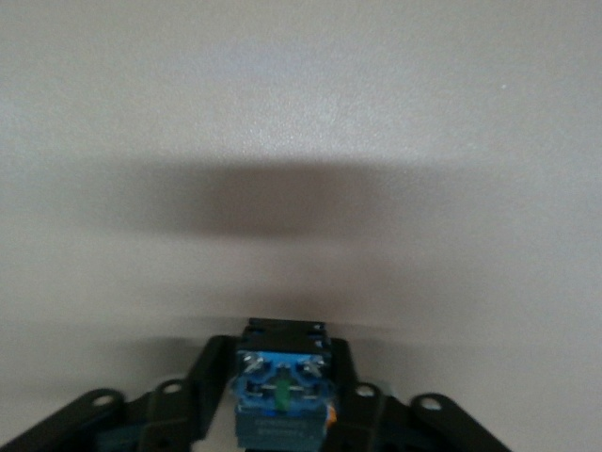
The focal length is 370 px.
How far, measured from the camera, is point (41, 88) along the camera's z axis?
0.451 feet

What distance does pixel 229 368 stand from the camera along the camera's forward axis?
153 mm

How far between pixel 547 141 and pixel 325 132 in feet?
0.28

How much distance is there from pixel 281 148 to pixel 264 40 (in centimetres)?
4.0

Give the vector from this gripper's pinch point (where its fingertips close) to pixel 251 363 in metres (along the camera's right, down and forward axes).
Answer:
(-0.007, -0.012, -0.036)

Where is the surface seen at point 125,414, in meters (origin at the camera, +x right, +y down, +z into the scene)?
(-0.054, 0.057, 0.110)

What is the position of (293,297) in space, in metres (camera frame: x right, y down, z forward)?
(-0.004, 0.029, 0.151)

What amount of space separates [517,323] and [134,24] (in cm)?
19.3

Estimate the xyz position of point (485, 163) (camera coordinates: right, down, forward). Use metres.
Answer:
(0.071, -0.025, 0.141)

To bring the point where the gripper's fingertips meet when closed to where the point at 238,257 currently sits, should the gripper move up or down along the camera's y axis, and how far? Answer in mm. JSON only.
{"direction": "up", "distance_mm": 48}

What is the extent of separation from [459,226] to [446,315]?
0.04 metres

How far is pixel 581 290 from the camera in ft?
0.49

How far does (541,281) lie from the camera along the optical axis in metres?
0.15

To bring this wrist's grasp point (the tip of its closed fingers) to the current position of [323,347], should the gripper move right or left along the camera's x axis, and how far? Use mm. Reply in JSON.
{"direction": "right", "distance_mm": 18}

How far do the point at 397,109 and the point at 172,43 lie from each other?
0.288 feet

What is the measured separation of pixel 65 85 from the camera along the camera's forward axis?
0.14 metres

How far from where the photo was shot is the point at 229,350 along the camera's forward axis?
0.15 metres

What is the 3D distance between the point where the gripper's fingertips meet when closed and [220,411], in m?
0.03

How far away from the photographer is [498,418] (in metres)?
0.16

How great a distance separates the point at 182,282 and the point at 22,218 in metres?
0.07

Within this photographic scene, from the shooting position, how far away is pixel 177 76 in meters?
0.14

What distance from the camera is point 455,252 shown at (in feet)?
0.48
